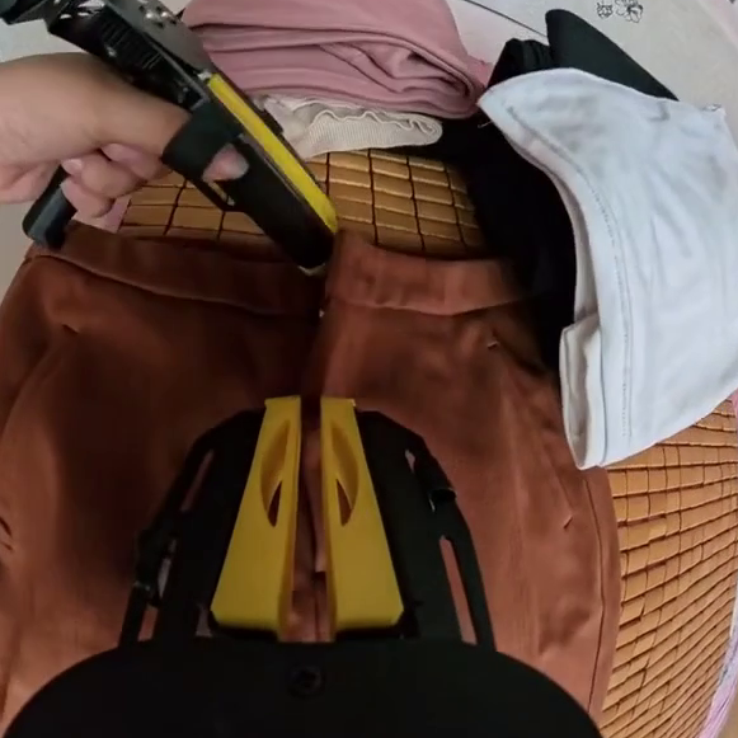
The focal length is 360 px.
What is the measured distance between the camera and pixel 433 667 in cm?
4.3

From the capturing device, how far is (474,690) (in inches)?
1.57

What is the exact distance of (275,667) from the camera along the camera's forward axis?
4.0 centimetres

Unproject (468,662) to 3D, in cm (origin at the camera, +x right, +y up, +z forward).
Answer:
(1.8, -4.5, 4.4)

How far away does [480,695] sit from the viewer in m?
0.04

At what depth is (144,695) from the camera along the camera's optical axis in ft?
0.10

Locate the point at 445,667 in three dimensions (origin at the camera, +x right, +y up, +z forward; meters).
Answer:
(0.014, -0.046, 0.043)

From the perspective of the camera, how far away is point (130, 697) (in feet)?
0.10

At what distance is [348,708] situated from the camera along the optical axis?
0.120ft

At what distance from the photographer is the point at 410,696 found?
3.9 centimetres

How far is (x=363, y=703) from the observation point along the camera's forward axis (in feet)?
0.12
